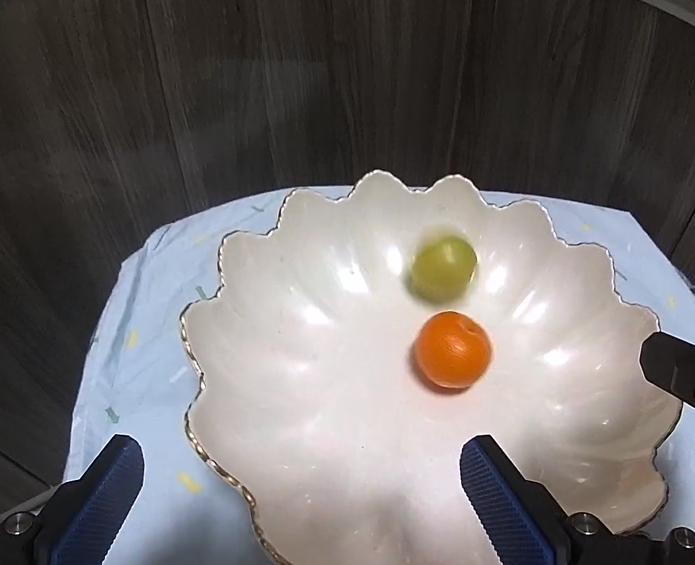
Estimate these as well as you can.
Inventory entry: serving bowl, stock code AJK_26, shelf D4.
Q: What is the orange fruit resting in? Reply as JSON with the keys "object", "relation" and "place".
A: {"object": "orange fruit", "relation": "in", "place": "large cream bowl"}
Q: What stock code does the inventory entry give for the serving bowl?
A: Stock code AJK_26
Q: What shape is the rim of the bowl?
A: The rim is scalloped, with a wavy edge like flower petals.
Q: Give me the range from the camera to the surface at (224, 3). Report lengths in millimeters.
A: 301
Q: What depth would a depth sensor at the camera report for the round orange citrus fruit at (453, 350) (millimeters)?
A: 219
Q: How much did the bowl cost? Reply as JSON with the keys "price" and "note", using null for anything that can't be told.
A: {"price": null, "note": "The photo doesn't show what the bowl cost, so I can't tell."}
